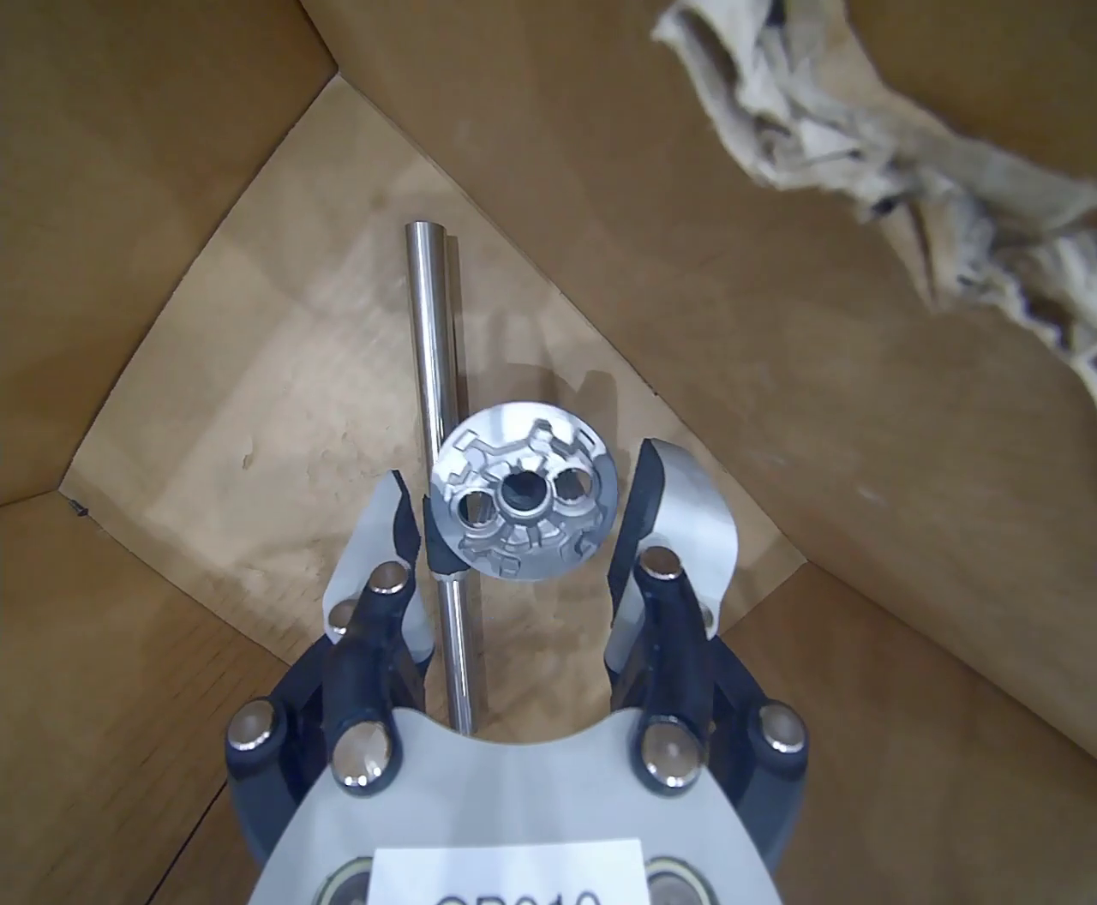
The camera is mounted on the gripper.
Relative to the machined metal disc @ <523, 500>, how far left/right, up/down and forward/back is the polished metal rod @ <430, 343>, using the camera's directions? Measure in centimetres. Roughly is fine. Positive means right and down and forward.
[-4, -6, 2]
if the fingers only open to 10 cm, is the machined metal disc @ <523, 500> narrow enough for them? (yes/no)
yes
